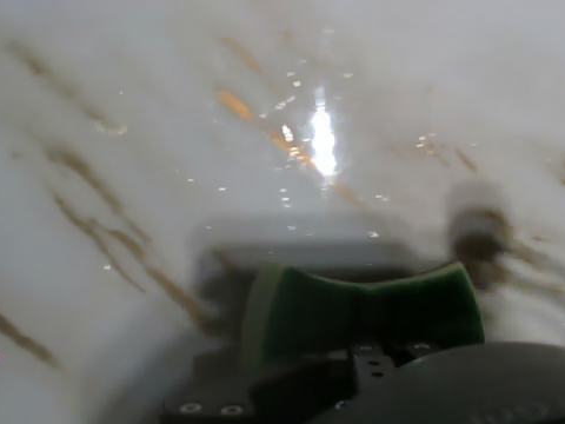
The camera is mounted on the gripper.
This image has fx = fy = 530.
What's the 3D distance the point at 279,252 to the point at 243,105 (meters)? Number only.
0.068
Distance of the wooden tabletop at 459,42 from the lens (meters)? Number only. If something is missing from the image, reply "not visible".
not visible
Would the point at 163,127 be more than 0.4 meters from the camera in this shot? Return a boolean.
false
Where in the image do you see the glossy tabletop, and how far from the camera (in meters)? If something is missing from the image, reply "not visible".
137,140, 0.238 meters
